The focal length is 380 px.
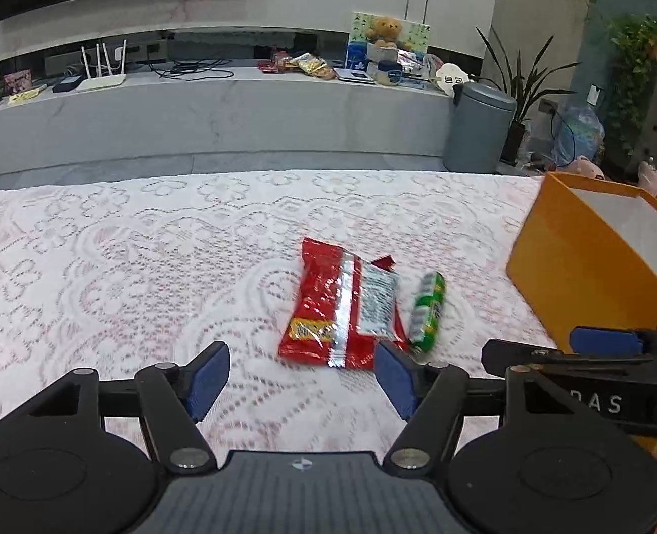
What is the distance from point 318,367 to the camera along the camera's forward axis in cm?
25.5

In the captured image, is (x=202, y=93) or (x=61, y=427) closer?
(x=61, y=427)

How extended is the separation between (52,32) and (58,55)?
0.12 metres

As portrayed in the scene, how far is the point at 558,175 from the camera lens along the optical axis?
0.970 ft

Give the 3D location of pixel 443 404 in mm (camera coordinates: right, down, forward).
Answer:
(28, 32, 82)

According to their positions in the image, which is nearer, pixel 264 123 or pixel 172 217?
pixel 172 217

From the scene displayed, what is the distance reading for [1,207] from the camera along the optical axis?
34.7 cm

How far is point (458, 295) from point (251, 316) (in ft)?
0.60

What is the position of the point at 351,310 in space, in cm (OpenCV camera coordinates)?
(1.7, 3.1, 26.8)

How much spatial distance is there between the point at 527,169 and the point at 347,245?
1825mm

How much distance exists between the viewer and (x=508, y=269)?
1.168 feet

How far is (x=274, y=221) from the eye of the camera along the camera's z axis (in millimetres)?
382

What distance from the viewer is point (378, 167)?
1.50m

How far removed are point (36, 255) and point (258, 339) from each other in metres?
0.25

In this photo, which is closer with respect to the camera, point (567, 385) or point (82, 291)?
point (567, 385)

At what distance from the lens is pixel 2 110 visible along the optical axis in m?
0.99

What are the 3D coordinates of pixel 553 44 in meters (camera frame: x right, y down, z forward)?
(1.337, -1.272, 1.611)

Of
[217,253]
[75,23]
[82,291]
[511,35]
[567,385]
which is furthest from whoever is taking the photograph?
[511,35]

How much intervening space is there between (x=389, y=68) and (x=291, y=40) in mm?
462

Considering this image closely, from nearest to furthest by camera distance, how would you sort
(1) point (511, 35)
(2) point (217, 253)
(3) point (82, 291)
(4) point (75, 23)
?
(3) point (82, 291) → (2) point (217, 253) → (4) point (75, 23) → (1) point (511, 35)

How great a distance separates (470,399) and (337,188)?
38.3 cm

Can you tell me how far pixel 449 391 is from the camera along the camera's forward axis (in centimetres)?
8.7

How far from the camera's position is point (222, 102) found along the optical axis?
1296 millimetres
